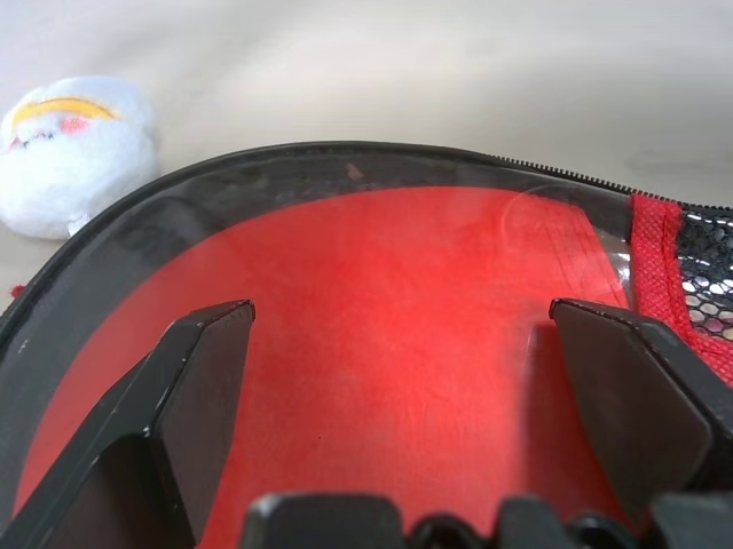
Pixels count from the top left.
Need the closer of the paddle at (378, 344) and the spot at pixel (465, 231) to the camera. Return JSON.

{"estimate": "paddle at (378, 344)"}

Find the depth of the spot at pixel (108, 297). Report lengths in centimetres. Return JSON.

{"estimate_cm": 12.2}

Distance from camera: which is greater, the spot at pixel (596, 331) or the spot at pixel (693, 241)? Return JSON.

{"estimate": "spot at pixel (693, 241)"}

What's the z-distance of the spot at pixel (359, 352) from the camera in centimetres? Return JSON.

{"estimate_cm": 10.9}

